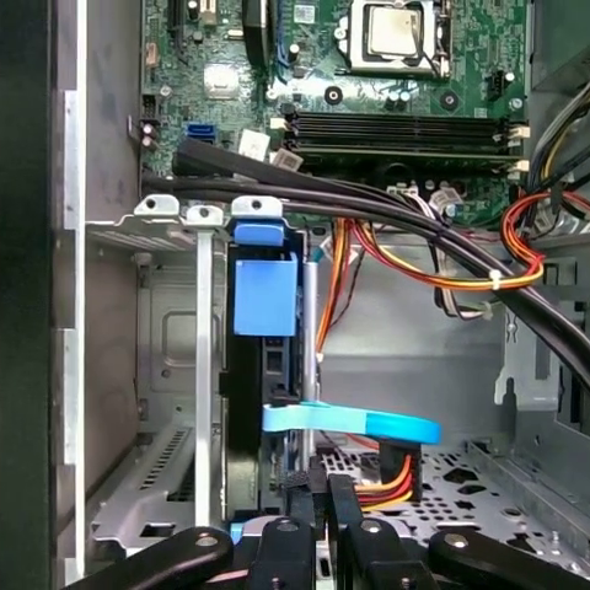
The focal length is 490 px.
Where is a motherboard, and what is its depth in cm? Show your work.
Position in the image: (382, 92)
Edge pixels: (143, 107), (525, 113)
Apparent span = √((525 − 143)² + (113 − 107)²) = 382 px
Real span ≈ 24.3 cm
Distance = focal length × real span ÷ apparent span = 490 × 24.3 ÷ 382 = 31.2 cm
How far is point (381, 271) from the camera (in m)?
0.330
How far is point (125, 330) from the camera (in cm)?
29.0
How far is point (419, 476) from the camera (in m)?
0.173
